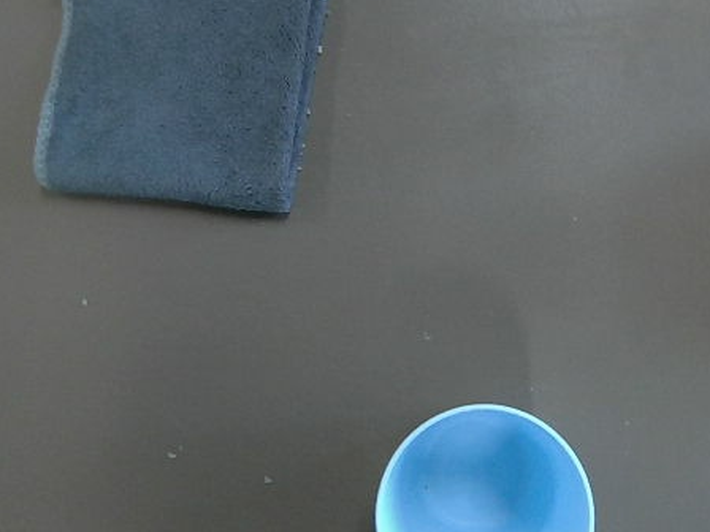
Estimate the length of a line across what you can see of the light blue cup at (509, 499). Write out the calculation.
Actual size ≈ 7.6 cm
Endpoints: (377, 499), (591, 499)
Size in the image = 591 - 377 = 214 px
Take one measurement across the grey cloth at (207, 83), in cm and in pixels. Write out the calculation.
Actual size ≈ 12.5 cm
Endpoints: (53, 74), (309, 90)
Size in the image = sqrt((309 - 53)^2 + (90 - 74)^2) = 256 px
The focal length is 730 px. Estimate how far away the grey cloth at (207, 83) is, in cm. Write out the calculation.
Depth = focal length * actual size / size in the image = 730 * 12.5 / 256 = 35.6 cm
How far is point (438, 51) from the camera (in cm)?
37.1
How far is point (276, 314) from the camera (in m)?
0.351
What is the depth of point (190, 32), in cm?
36.2
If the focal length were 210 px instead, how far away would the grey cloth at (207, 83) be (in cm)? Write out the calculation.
Depth = focal length * actual size / size in the image = 210 * 12.5 / 256 = 10.3 cm
